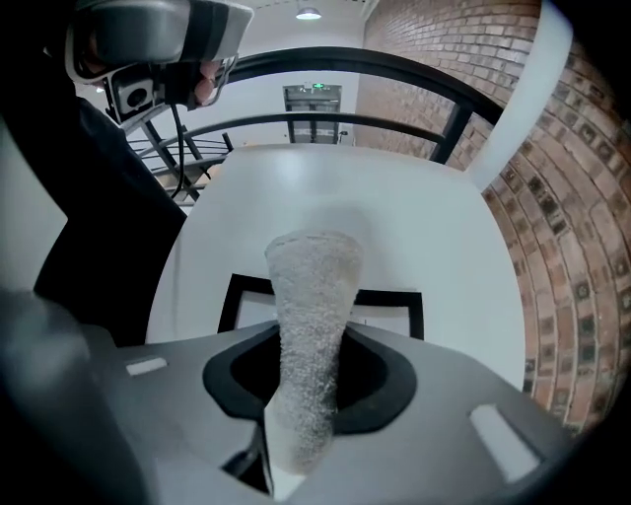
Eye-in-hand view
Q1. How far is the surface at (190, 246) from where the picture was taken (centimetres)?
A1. Around 17.0 centimetres.

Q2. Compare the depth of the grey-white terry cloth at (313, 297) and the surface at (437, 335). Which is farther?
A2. The surface at (437, 335).

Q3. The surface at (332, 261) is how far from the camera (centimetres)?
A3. Around 9.9 centimetres.

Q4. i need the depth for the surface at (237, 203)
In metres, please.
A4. Around 0.201 metres.

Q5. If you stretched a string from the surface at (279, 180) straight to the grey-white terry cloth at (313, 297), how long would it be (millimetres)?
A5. Around 202 millimetres.

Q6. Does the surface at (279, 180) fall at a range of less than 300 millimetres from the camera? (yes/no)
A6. Yes.

